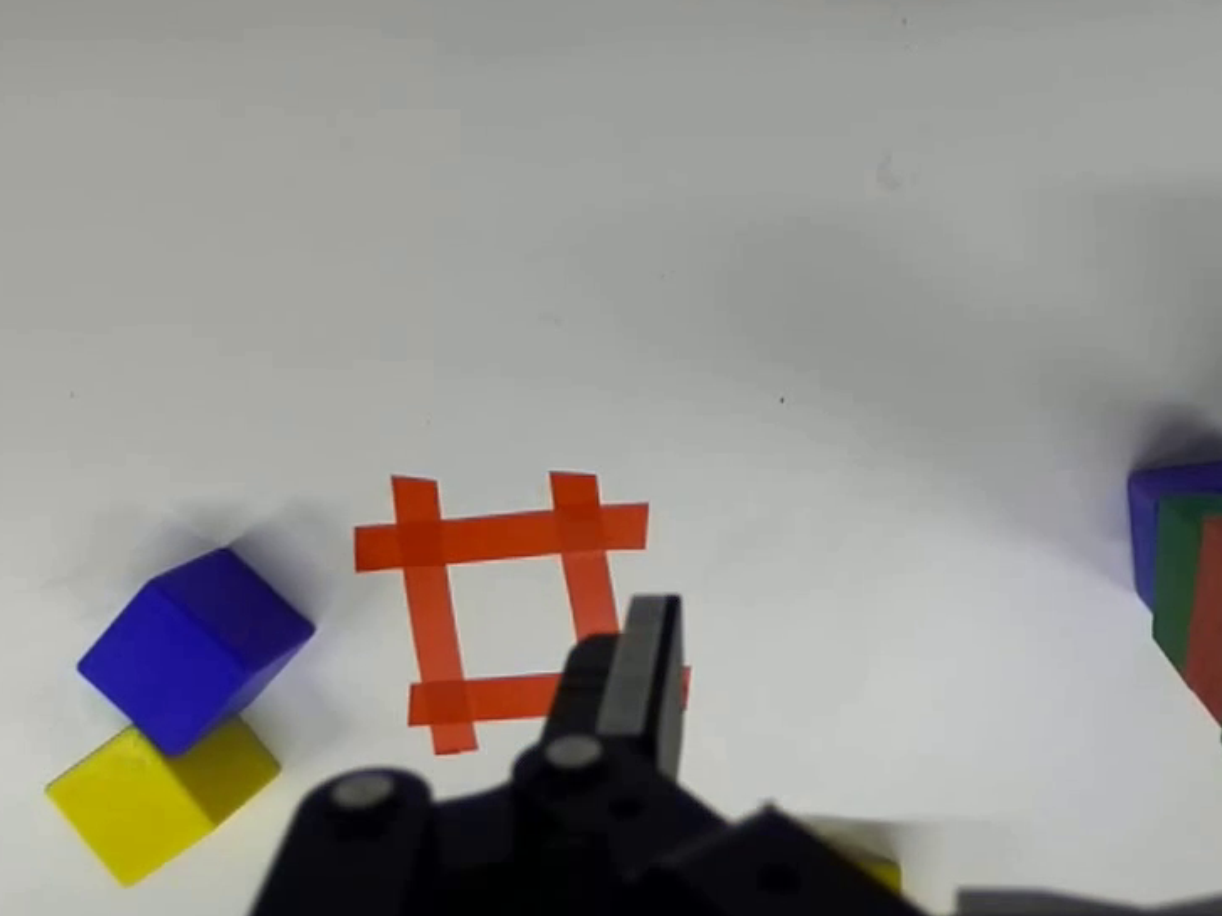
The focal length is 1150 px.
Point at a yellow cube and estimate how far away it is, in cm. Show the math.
Pixel: (142, 819)
Edge pixels: (126, 730), (206, 836)
Span in pixels = √((206 - 126)² + (836 - 730)²) = 133 px
Real span ≈ 4.9 cm
Depth = focal length · real span / span in pixels = 1150 · 4.9 / 133 = 42.4 cm
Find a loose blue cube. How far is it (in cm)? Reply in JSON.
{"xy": [189, 659], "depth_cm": 41.6}
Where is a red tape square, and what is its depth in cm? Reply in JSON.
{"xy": [432, 619], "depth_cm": 45.7}
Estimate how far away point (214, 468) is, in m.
0.454
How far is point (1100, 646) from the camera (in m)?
0.434
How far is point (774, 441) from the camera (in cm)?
43.0
